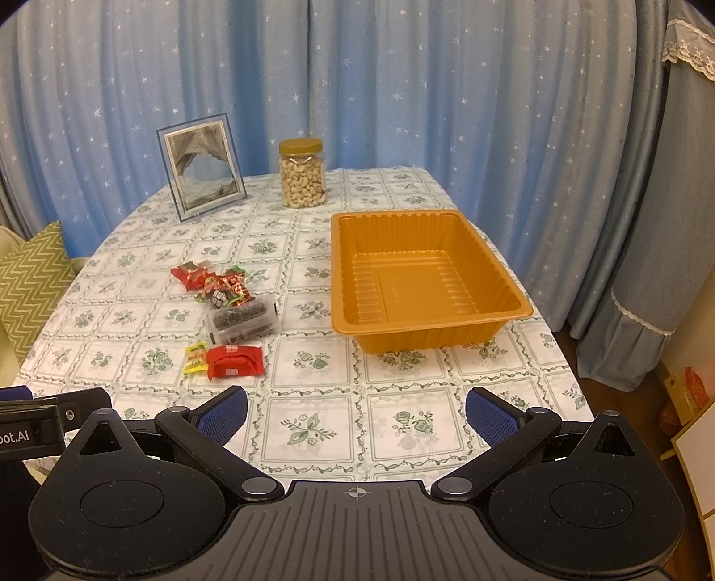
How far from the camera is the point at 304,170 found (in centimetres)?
64.0

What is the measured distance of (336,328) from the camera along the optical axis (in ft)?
1.043

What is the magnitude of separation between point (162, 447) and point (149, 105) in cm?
110.0

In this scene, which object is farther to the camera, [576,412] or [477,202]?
[477,202]

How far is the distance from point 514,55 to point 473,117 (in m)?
0.260

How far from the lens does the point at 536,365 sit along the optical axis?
13.71 inches

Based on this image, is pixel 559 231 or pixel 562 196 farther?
pixel 559 231

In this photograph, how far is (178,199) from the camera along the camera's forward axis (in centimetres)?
62.1

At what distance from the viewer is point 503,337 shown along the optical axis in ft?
1.271

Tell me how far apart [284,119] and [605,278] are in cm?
133.5

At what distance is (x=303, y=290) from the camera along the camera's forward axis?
0.470 metres

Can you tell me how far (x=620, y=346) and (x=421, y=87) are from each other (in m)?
1.206

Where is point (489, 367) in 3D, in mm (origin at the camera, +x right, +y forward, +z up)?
(151, 352, -65)

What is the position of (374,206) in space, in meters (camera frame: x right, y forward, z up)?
(0.040, 0.680, 0.215)

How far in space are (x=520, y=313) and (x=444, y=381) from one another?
0.359 ft

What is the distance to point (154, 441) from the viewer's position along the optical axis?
7.4cm

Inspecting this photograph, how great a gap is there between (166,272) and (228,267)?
0.404 feet

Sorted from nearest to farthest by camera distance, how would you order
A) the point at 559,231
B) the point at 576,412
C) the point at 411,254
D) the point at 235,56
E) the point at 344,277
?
the point at 576,412 < the point at 344,277 < the point at 411,254 < the point at 235,56 < the point at 559,231

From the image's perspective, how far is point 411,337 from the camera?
345 millimetres

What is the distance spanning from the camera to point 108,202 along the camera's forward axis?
905 mm

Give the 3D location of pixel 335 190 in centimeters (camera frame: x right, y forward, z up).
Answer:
(-4.7, 75.9, 28.2)

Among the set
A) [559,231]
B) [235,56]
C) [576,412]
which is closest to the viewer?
[576,412]

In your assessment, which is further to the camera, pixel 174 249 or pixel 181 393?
pixel 174 249
